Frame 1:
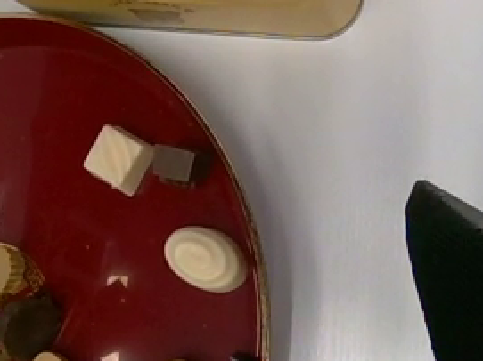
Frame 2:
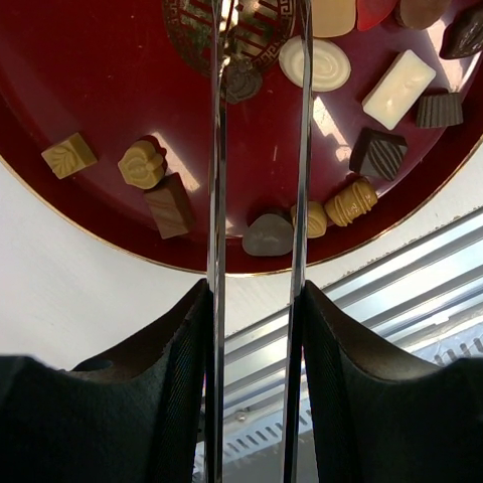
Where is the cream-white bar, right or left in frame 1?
left
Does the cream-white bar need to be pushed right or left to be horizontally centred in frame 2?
left
